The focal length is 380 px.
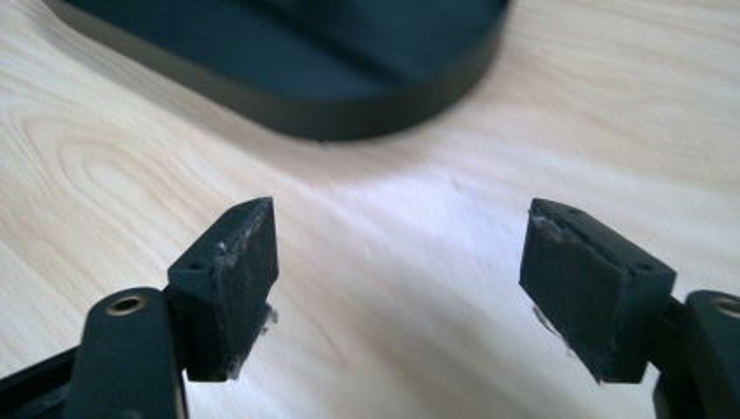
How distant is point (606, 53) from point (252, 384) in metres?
0.20

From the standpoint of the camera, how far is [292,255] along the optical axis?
0.15m

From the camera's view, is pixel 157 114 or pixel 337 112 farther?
pixel 157 114

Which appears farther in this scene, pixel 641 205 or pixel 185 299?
pixel 641 205

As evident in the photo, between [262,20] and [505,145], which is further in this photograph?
[262,20]

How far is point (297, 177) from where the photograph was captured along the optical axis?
0.16 metres

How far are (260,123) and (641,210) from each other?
15.8cm

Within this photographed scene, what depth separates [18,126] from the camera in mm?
190

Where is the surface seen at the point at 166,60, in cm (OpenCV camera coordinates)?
(-9.1, -6.8, 16.9)

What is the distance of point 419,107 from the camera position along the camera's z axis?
151 millimetres

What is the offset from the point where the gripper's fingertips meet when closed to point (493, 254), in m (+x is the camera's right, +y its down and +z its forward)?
(0.037, 0.008, 0.027)

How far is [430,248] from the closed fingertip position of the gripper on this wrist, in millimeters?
34

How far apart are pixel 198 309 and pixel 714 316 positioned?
0.285 feet

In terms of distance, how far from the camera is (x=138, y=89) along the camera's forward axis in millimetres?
192

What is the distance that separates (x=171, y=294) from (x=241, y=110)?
0.12 meters

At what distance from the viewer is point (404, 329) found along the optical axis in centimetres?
13.2

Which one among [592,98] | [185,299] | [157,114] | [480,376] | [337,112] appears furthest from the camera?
[157,114]

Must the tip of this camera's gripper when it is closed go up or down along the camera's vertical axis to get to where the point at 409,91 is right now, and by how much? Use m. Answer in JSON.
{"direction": "up", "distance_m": 0.052}

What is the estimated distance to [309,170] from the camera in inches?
6.39

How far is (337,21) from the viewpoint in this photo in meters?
0.20

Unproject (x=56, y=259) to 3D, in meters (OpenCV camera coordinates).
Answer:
(-0.130, 0.020, 0.157)

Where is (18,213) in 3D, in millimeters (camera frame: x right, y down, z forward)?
(-156, 1, 168)

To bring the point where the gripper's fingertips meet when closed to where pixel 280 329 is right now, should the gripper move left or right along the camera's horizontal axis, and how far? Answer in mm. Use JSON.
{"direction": "left", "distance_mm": 41}

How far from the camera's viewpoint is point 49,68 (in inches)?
8.09

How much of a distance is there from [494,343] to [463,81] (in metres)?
0.10

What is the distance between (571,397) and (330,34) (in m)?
0.19

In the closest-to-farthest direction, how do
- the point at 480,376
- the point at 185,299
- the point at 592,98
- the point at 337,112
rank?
the point at 185,299 < the point at 480,376 < the point at 337,112 < the point at 592,98
